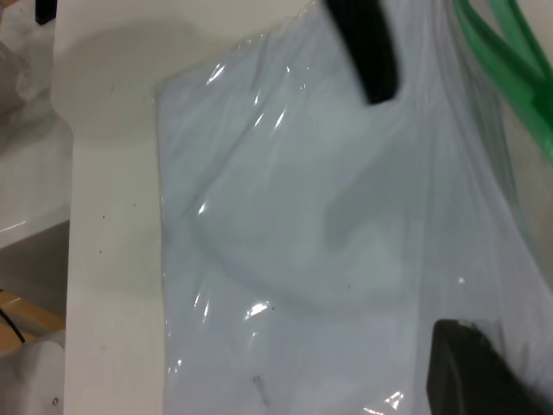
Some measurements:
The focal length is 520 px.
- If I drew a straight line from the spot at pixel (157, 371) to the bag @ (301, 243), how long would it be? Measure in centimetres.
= 10.0
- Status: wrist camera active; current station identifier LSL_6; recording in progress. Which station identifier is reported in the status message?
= The identifier is LSL_6.
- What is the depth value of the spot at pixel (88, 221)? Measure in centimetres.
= 35.4
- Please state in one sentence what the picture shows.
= The picture shows a close view of a translucent plastic bag or sheet on a pale surface, with dark gripper-like parts and a green object at the edges.
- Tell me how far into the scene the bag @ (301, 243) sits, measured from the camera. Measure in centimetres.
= 27.7
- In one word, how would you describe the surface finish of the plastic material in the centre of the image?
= Shiny
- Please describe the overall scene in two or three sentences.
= A translucent, shiny plastic bag or sheet lies across a pale, off-white surface. Dark, blurred gripper-like parts extend into the view from the top and the lower right, and a bright green object is visible at the upper right. Along the left side, beyond the edge of the pale surface, there are other light-coloured objects and a small brownish-orange area.
